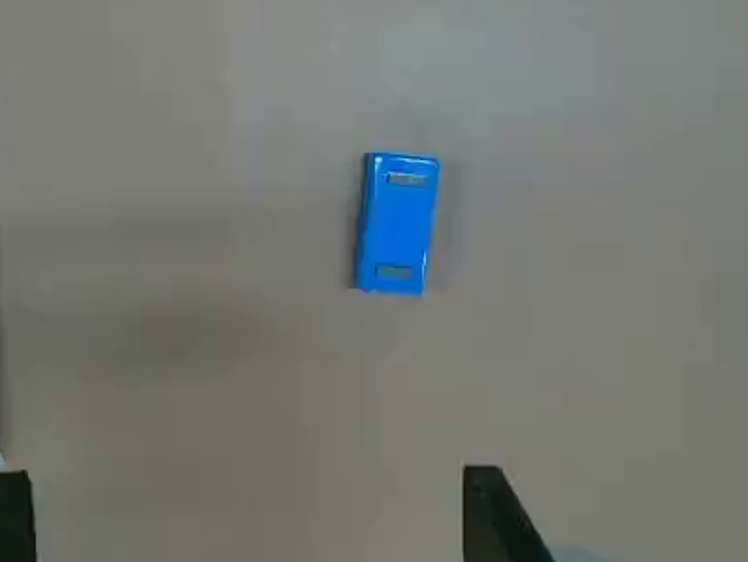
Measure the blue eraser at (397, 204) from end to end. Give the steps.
True size ≈ 10.9 cm
Edges: (388, 291), (403, 153)
Size in the image = √((403 - 388)² + (291 - 153)²) = 139 px
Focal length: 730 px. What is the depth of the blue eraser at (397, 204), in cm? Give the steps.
Depth = focal length · true size / size in the image = 730 · 10.9 / 139 = 57.2 cm
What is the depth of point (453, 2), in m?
0.58
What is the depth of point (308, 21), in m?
0.58
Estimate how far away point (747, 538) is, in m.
0.63
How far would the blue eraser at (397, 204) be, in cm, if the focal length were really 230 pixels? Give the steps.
Depth = focal length · true size / size in the image = 230 · 10.9 / 139 = 18.0 cm
